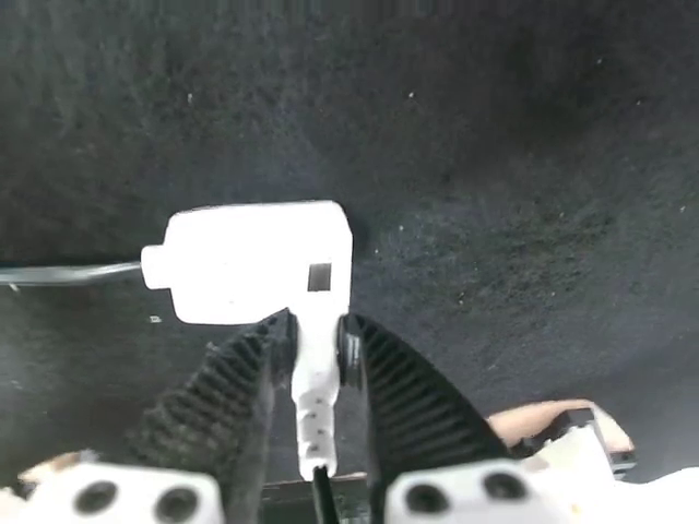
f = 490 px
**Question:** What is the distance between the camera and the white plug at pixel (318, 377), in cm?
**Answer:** 12.7 centimetres

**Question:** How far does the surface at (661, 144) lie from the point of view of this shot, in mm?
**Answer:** 136 millimetres

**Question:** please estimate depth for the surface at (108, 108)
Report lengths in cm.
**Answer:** 11.3 centimetres

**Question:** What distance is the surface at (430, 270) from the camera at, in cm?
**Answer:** 16.0 centimetres

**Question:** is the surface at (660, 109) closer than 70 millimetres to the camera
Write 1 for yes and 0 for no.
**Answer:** 0

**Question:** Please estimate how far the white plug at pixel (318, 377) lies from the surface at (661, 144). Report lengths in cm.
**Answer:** 11.2 centimetres

